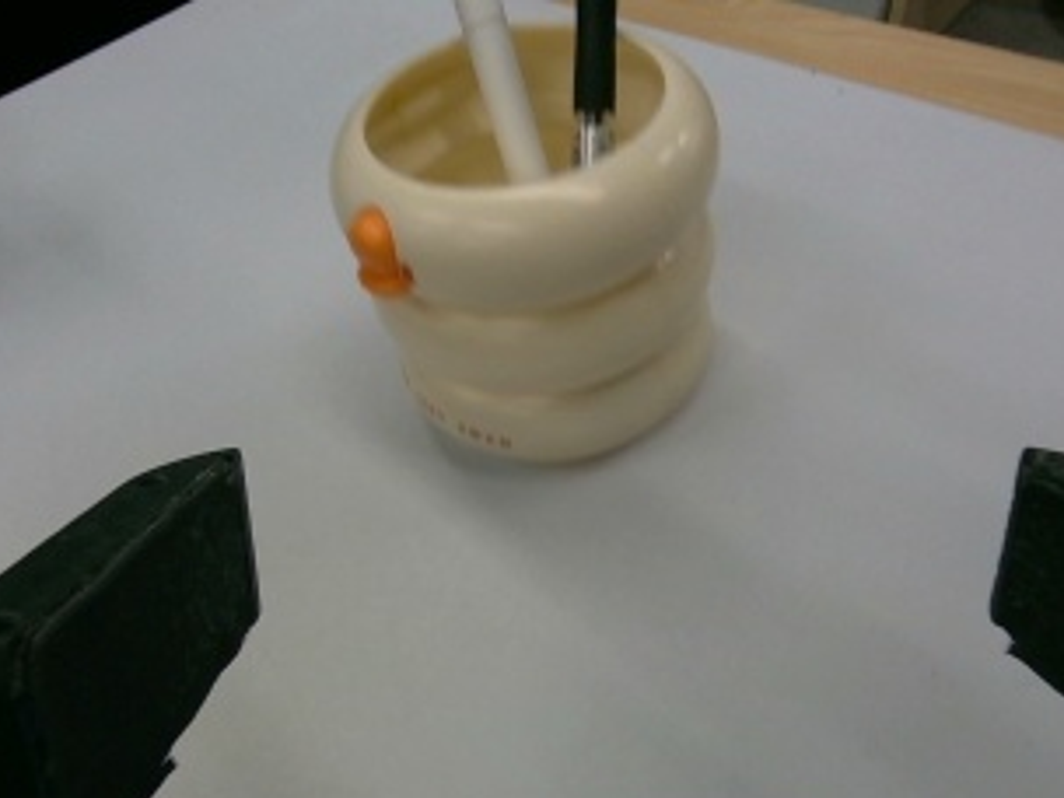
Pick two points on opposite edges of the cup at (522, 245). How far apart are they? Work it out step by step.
Actual span ≈ 9.5 cm
Edge pixels: (351, 245), (712, 245)
Span in the image = 712 - 351 = 361 px
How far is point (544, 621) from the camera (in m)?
0.211
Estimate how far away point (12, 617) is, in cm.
5.9
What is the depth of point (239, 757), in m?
0.198
